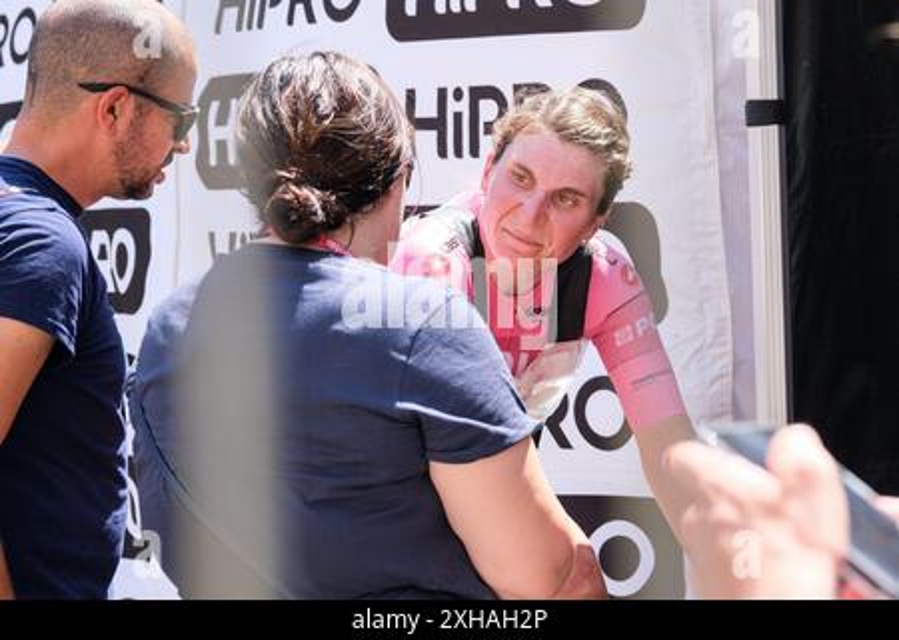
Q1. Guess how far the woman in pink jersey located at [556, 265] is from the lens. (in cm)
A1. I'd estimate 295.8 centimeters.

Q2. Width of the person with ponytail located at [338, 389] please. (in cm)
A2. Probably around 39.9 centimeters.

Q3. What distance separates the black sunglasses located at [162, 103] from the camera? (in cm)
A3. 259.5 centimeters, roughly.

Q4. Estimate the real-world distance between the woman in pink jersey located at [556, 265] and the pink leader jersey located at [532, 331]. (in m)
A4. Best guess: 0.101 meters.

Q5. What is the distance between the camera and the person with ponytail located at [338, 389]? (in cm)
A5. The depth is 220.8 centimeters.

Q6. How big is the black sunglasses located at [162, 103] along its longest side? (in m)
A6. close to 0.154 meters

